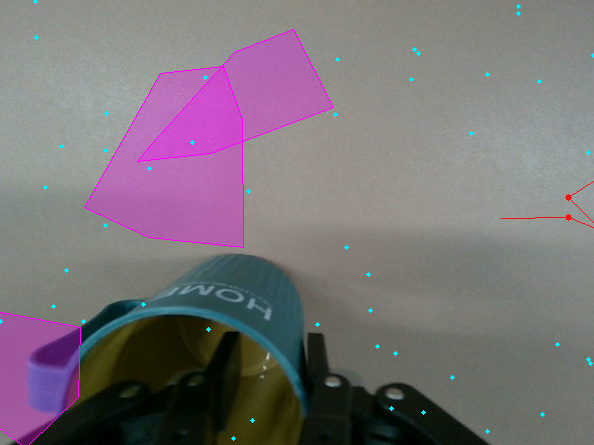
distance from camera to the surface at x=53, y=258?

~21 cm

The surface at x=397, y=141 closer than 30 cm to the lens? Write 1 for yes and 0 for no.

1

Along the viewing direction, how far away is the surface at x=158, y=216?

~20 cm

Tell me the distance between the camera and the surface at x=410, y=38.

~19 cm

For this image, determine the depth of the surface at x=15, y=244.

~21 cm

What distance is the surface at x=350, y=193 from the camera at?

~20 cm

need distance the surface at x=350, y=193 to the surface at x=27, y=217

~18 cm

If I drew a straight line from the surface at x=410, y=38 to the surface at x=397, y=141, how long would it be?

~5 cm

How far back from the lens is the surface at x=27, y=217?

~20 cm

